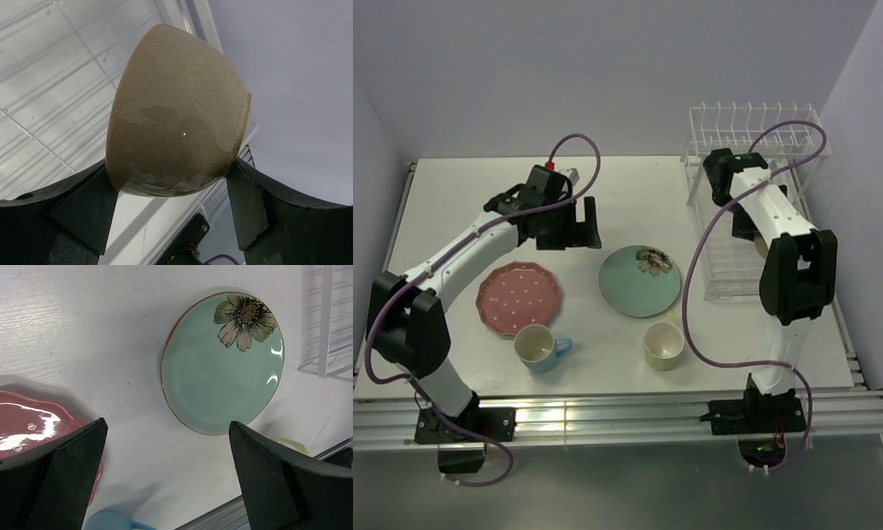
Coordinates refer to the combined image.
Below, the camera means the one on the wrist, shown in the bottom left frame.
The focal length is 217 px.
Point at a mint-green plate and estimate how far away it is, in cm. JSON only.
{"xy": [220, 370], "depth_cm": 31.9}
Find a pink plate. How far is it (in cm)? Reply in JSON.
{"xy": [33, 428], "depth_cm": 24.1}
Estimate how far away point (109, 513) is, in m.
0.313
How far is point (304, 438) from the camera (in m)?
0.445
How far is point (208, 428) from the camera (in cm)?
33.2
